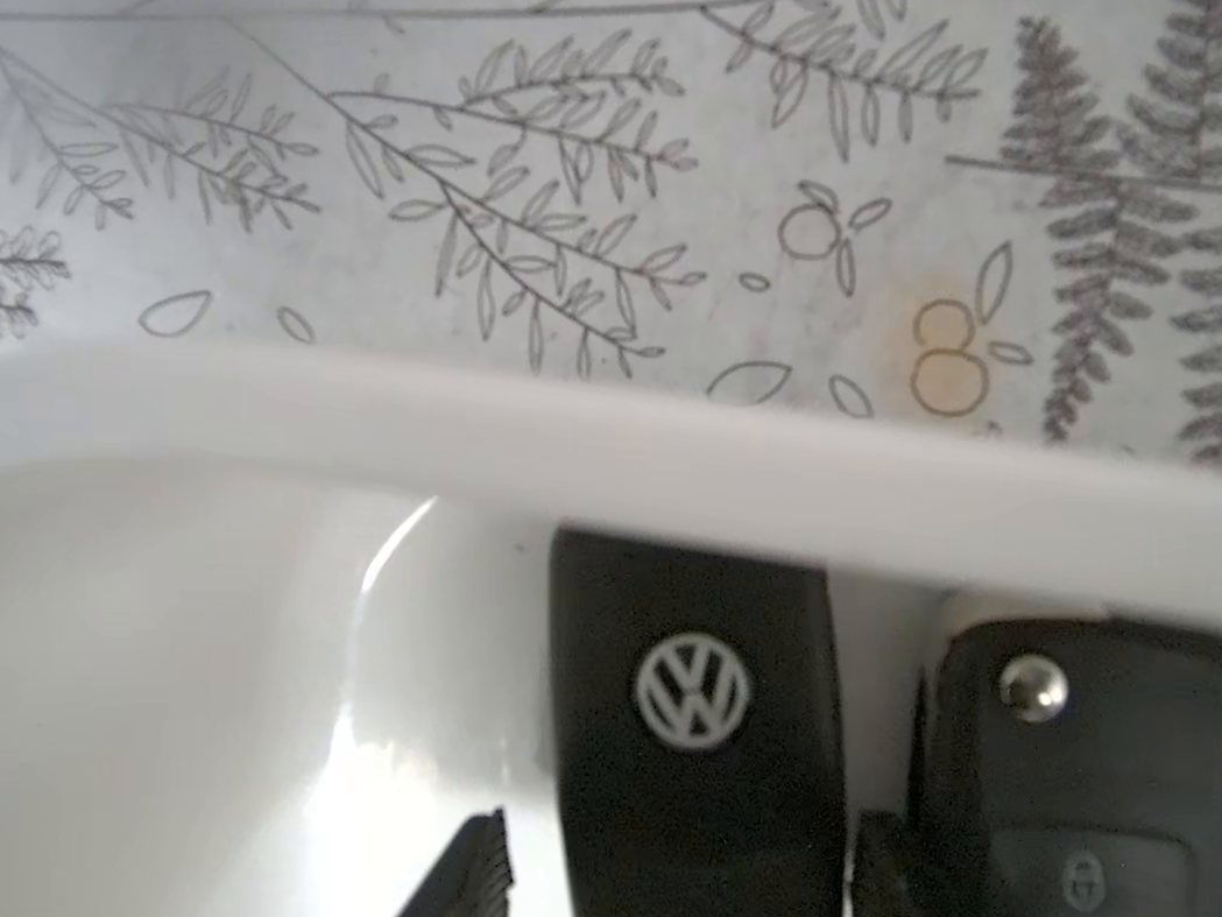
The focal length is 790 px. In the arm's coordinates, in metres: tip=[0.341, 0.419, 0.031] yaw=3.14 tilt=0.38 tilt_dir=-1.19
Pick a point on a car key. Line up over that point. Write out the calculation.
Car key: pixel (698, 775)
Where the gripper would land: (683, 859)
Gap right in the image ≈ 0.002 m
Gap up in the image ≈ 0.013 m
Image right, in the arm's axes = (cos(yaw), sin(yaw)) = (cos(3.14), sin(3.14)) = (-1.000, 0.002)
Image up, in the arm's axes = (-sin(yaw), cos(yaw)) = (-0.002, -1.000)
Move = gap right * image right + gap up * image up = 0.002 * (-1.000, 0.002) + 0.013 * (-0.002, -1.000) = (-0.002, -0.013) m
Goal = tip + move = (0.341, 0.419) + (-0.002, -0.013) = (0.339, 0.406) m
Distance to move = sqrt((-0.002)^2 + (-0.013)^2) = 0.013 m
Lined up already (within 0.02 m)? 0.013 < 0.02, so yes
